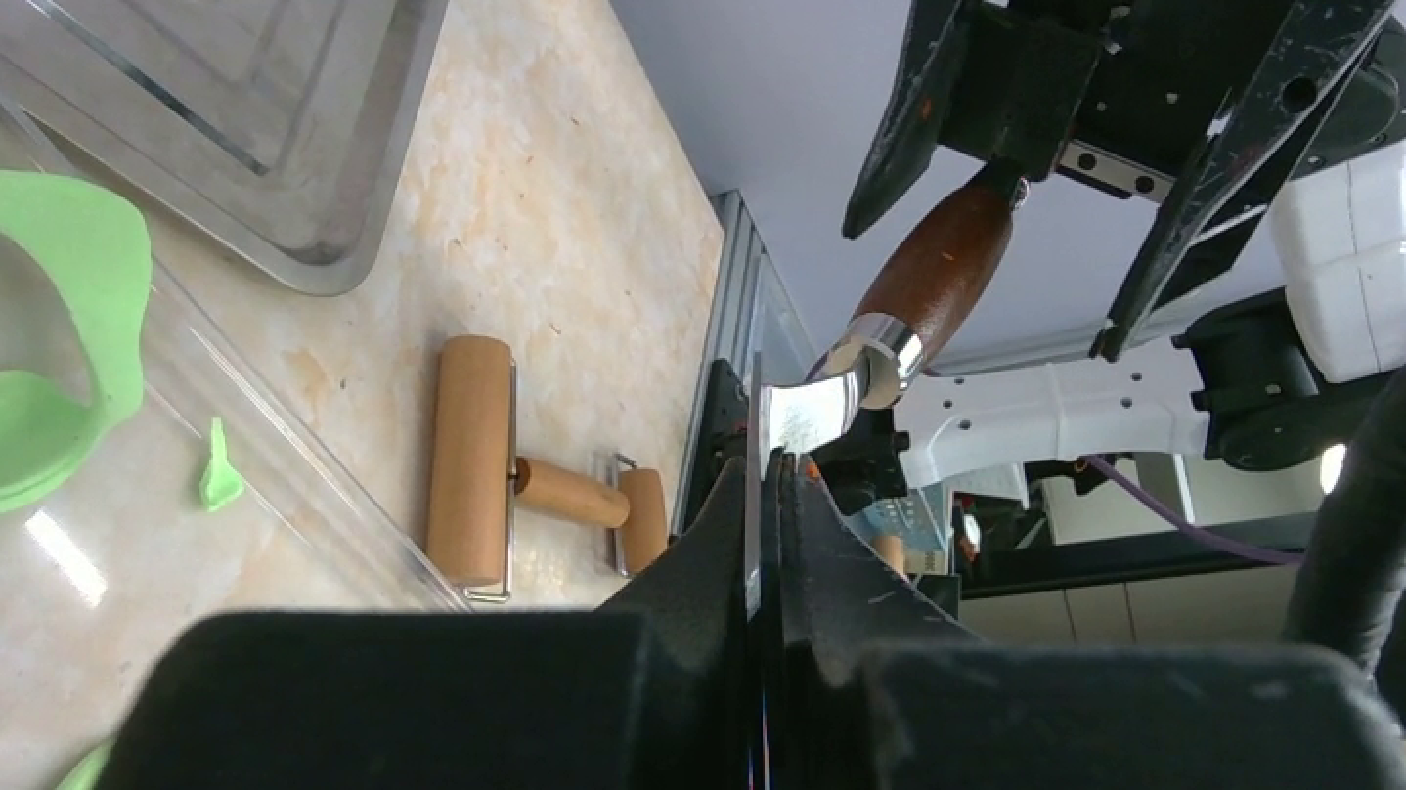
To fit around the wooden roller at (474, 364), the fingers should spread 1.3in.
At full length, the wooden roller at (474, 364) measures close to 4.2in.
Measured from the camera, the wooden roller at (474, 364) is 14.4in away.
